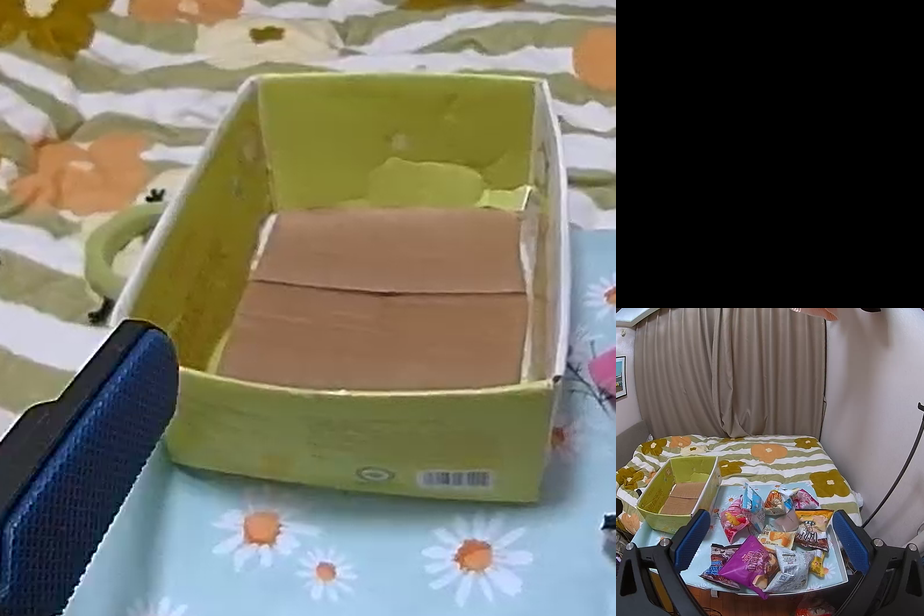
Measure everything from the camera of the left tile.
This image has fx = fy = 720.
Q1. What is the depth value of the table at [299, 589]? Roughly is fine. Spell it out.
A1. Forty-one centimetres.

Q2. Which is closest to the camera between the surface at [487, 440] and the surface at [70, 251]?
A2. The surface at [487, 440].

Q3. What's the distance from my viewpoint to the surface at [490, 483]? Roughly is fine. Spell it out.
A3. Forty centimetres.

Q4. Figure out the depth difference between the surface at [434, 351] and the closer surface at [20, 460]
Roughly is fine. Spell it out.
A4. Forty-two centimetres.

